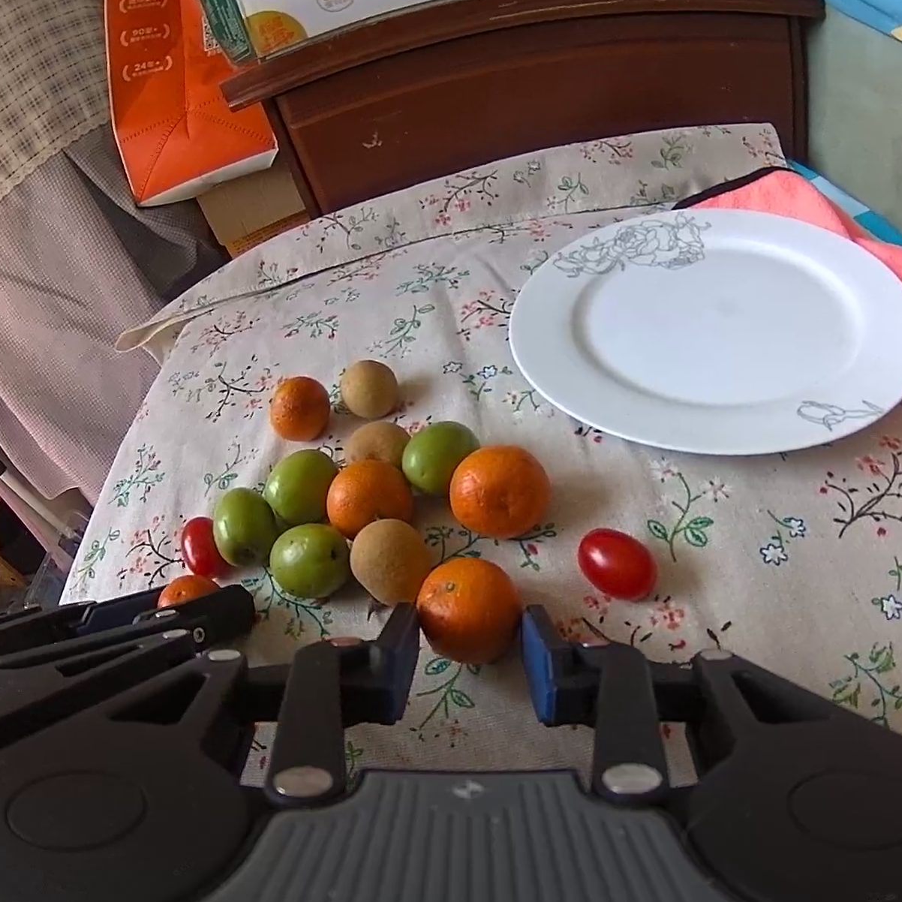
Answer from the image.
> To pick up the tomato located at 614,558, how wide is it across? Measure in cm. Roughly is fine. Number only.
3
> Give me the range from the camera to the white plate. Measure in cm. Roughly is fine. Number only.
24
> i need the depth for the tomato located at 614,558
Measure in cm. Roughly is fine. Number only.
17
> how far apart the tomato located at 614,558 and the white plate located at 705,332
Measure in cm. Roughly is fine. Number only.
13
